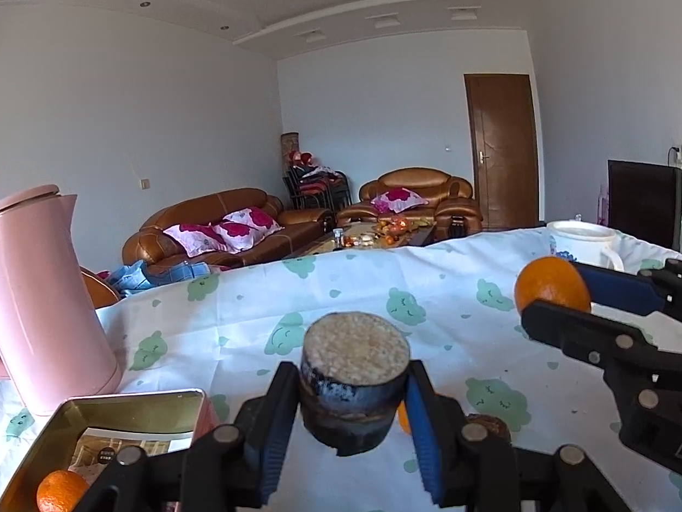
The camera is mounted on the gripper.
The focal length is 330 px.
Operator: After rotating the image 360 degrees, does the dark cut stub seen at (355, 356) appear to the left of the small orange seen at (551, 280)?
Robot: yes
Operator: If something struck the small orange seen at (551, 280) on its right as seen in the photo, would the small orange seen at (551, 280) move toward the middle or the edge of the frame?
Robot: the middle
